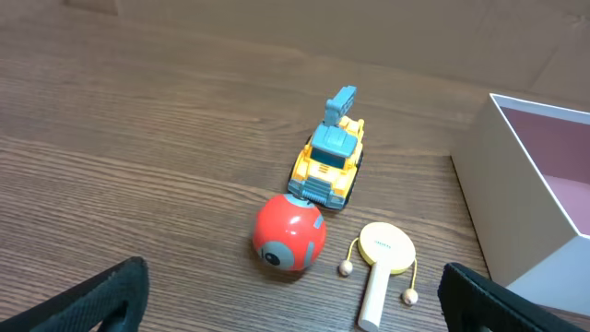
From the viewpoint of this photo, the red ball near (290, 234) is 21.1 cm away.
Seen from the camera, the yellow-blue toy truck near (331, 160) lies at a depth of 27.3 cm.
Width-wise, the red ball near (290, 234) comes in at 5.3 cm.
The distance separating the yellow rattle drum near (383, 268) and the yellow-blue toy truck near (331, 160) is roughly 10.1 cm.
